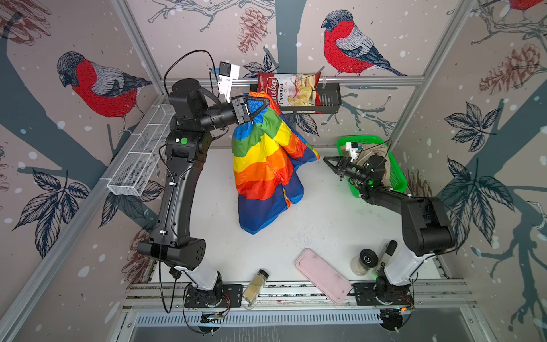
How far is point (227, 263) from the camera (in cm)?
83.0
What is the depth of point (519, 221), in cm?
59.2
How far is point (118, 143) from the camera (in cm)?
74.2
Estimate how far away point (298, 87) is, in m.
0.893
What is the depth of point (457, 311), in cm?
72.9
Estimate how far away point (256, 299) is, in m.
0.743
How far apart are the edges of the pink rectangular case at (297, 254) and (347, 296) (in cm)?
21.6
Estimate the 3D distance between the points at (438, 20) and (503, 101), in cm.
42.0
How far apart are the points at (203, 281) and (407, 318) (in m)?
0.682
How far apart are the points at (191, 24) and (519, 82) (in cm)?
110.3
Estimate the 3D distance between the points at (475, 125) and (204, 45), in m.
1.063
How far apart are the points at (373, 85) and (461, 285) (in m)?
0.901
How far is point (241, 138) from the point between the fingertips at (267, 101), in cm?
14.6
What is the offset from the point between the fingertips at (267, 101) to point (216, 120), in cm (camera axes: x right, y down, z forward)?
-12.0, 6.4, -5.6
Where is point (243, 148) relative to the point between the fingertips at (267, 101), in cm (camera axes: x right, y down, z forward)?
-8.2, 12.0, 10.1
